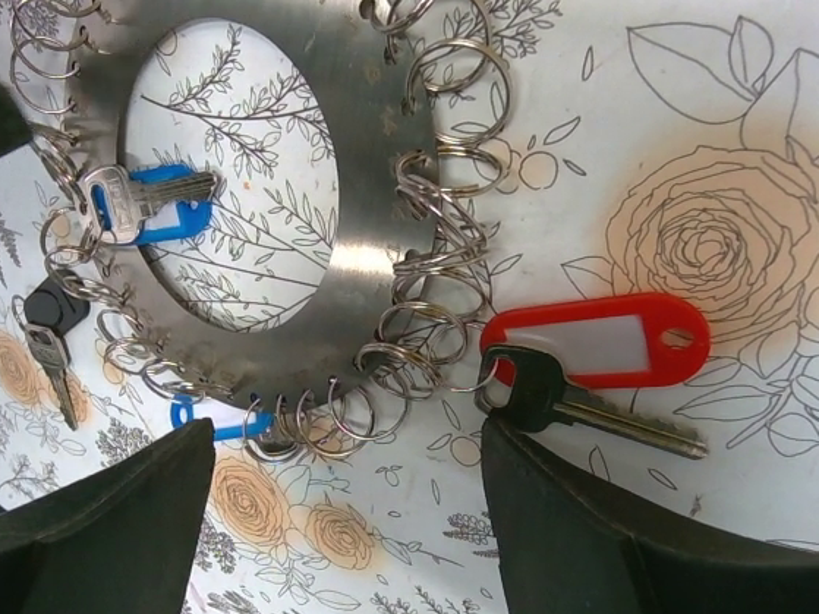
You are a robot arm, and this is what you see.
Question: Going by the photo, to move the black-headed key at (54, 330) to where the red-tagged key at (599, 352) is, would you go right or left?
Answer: right

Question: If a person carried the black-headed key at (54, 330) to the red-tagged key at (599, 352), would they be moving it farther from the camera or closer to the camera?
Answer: closer

